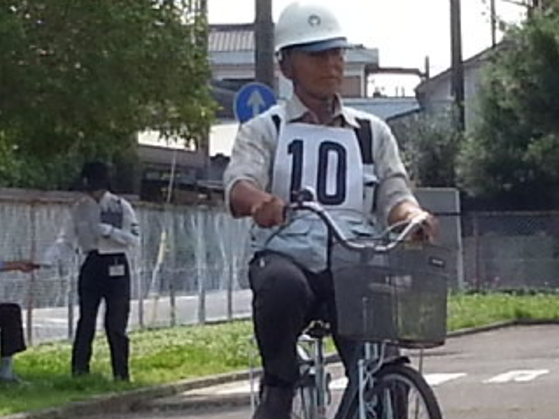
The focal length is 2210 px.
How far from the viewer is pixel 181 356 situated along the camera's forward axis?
68.2 ft

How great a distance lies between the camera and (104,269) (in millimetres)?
17601

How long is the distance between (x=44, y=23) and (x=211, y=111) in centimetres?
176

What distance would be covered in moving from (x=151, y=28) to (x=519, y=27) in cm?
2027

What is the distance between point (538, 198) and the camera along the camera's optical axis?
49269 millimetres

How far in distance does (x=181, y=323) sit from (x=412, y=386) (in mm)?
22557

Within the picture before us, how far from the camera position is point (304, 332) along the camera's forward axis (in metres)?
7.59

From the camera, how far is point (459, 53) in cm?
5120

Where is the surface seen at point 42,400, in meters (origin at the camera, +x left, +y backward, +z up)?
(1.70, -15.95, -1.37)

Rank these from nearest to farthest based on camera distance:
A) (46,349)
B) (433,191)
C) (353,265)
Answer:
(353,265) → (46,349) → (433,191)

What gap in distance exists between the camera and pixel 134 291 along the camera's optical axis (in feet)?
92.6

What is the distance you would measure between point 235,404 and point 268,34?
1274cm

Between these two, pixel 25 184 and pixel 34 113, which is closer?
pixel 34 113

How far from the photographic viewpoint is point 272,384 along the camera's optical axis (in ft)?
25.4

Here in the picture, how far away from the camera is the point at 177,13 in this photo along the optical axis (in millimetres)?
16987

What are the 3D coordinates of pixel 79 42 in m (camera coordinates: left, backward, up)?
(1.47, -16.40, 1.22)

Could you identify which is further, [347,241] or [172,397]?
[172,397]

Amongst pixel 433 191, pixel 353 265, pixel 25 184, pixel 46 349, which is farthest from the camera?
pixel 25 184

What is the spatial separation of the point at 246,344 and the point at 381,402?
1556cm

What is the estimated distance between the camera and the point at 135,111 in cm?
1704

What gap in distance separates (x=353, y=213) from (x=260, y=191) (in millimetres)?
433

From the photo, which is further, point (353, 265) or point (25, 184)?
point (25, 184)

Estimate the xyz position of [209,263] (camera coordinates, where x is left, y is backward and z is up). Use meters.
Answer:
(1.01, -31.97, -0.78)
